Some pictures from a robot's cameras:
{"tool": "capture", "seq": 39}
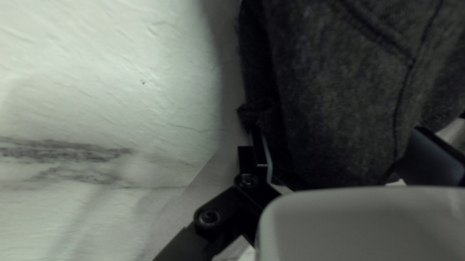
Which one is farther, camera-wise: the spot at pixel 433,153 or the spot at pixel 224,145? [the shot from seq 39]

the spot at pixel 224,145

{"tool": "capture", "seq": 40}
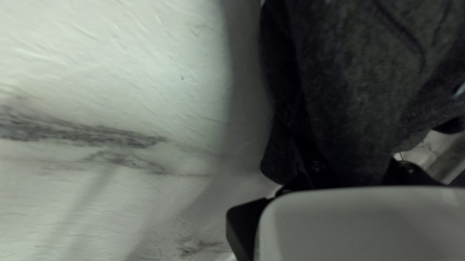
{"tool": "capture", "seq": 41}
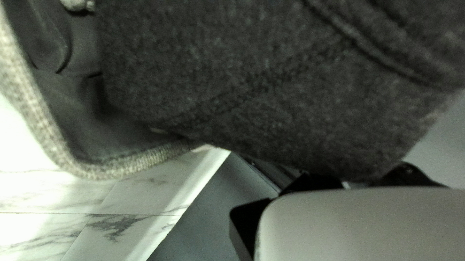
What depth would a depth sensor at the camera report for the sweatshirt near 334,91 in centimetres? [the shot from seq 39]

9.5 cm

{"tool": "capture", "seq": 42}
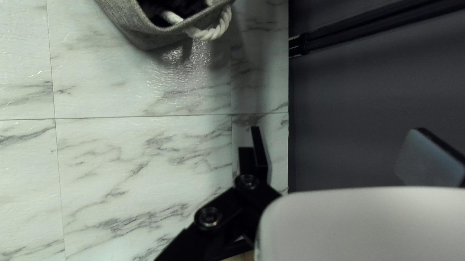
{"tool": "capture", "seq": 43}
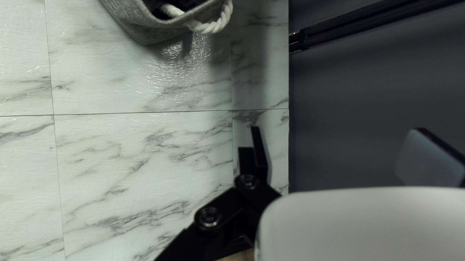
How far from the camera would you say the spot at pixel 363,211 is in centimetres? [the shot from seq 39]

7.0 cm

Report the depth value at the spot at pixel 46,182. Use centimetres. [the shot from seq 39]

11.4 cm

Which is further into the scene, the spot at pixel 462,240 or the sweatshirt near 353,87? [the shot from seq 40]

the sweatshirt near 353,87

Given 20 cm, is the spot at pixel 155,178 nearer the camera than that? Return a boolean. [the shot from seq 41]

false

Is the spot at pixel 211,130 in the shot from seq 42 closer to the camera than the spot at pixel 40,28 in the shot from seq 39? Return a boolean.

false

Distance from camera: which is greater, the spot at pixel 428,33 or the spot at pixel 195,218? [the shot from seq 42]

the spot at pixel 428,33

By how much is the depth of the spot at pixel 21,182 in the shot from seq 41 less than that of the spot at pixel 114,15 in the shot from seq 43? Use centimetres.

16.7 cm

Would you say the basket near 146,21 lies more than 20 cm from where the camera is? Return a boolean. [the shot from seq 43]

true

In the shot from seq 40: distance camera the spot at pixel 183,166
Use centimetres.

15.9 cm

